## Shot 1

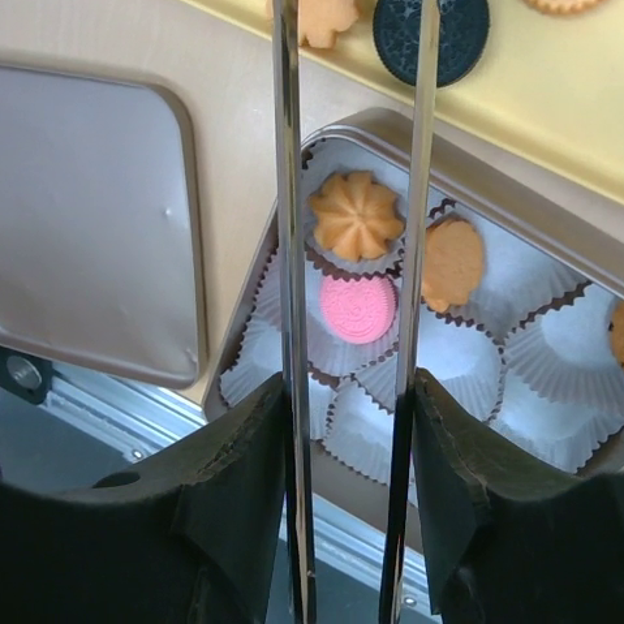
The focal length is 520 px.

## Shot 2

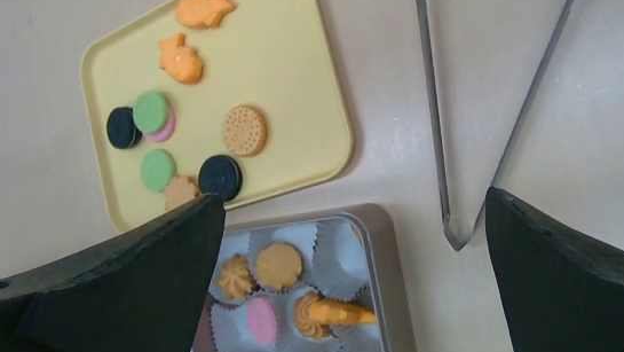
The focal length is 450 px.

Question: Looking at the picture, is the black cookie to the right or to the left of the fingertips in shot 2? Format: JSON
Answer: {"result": "left"}

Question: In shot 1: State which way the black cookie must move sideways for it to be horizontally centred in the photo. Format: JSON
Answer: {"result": "left"}

